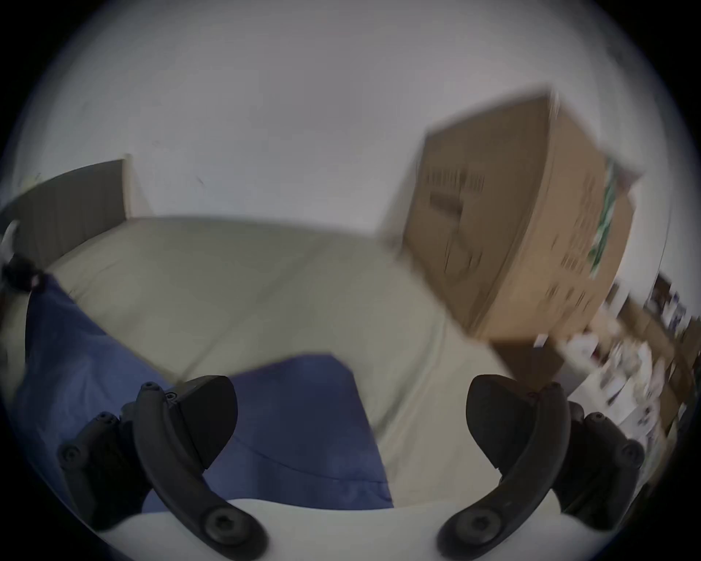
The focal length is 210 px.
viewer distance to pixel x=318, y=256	53.6 centimetres
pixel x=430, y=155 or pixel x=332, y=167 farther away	Pixel x=332, y=167
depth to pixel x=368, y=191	76.7 centimetres
